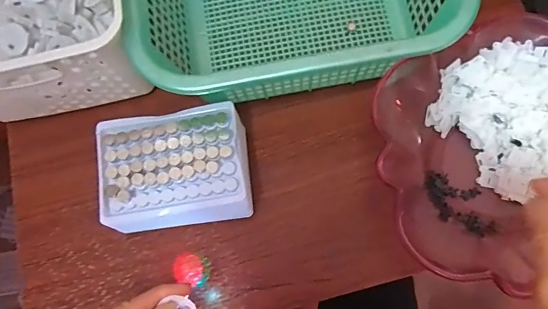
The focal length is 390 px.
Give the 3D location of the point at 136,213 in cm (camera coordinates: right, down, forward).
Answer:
(-12.4, 5.5, 36.2)

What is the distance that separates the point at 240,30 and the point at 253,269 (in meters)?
0.263

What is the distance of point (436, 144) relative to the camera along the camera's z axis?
0.383m

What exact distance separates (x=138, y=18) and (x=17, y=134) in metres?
0.209

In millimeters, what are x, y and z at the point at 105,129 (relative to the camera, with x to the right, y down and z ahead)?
(-155, -22, 379)

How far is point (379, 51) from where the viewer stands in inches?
12.43

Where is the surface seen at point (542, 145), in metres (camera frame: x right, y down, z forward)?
(0.249, -0.009, 0.341)

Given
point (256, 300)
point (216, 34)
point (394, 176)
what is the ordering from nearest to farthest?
point (394, 176)
point (256, 300)
point (216, 34)

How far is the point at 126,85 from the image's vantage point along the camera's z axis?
16.38 inches

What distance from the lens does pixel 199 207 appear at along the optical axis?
358mm

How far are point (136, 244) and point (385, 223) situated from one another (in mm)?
247

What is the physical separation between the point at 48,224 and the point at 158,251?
4.83 inches

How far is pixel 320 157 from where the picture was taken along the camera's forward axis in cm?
40.2

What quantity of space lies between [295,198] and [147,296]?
6.41 inches

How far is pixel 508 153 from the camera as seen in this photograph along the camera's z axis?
358 millimetres

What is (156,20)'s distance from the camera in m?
0.387

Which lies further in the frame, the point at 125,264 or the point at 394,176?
the point at 125,264

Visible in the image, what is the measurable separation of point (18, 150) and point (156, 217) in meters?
0.200

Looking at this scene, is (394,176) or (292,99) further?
(292,99)

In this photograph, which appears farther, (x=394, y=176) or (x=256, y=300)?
(x=256, y=300)

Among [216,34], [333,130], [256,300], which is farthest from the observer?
[216,34]

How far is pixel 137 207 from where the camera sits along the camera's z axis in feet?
1.185

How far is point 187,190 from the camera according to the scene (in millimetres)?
359
